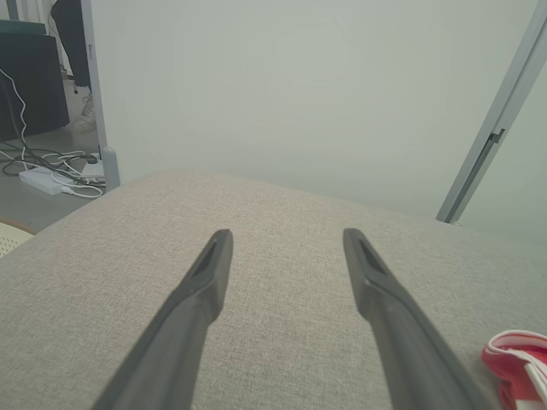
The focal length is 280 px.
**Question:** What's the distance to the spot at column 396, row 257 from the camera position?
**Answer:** 13.1 inches.

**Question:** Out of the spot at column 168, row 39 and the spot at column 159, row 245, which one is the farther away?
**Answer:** The spot at column 168, row 39.

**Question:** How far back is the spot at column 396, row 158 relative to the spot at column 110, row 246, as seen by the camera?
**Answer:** 15.1 inches.

